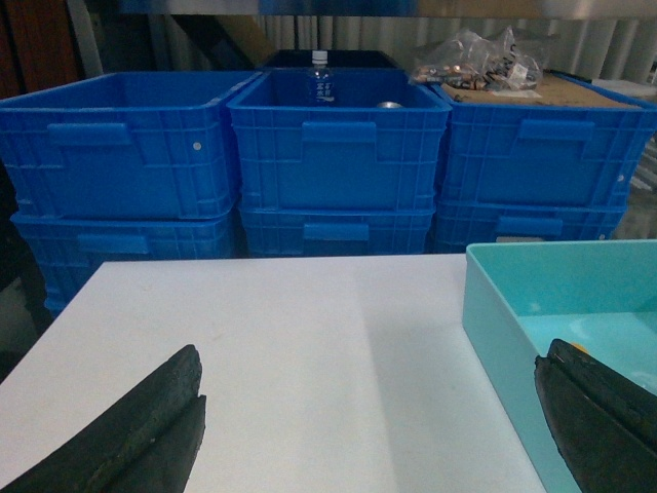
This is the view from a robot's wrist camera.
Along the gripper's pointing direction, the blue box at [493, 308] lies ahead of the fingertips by 0.24 meters.
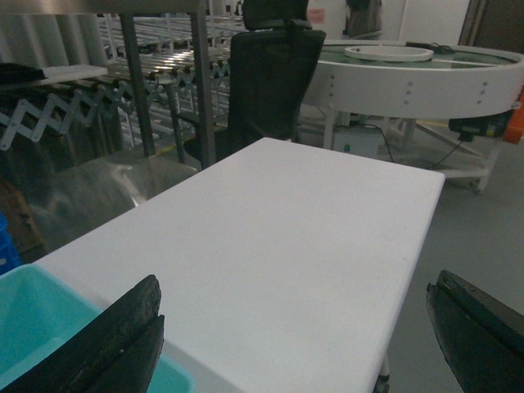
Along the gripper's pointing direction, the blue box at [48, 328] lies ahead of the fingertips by 0.16 meters.
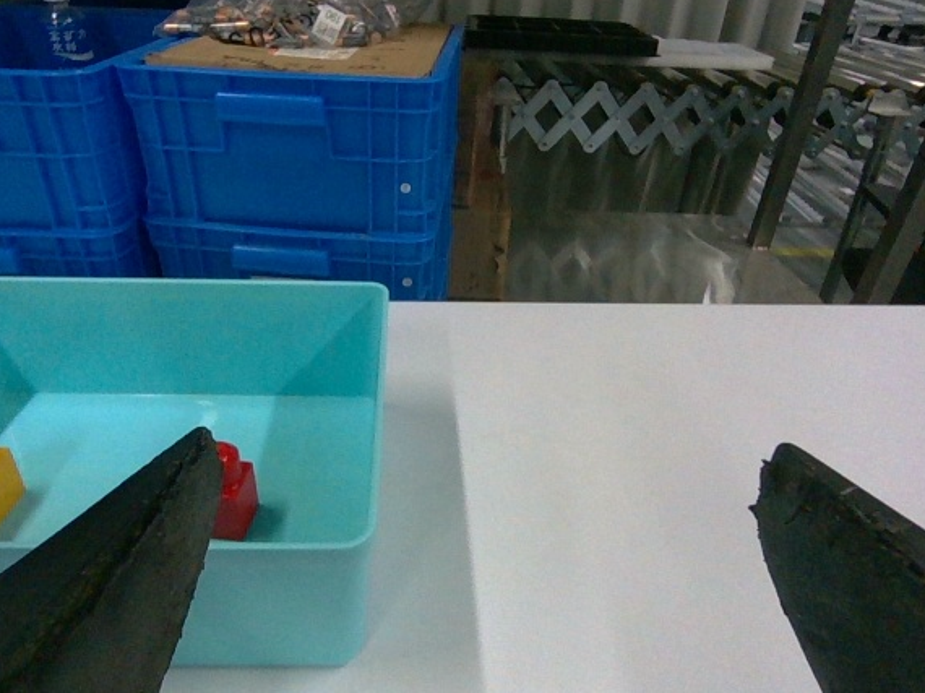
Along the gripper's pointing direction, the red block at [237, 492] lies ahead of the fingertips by 0.20 meters.
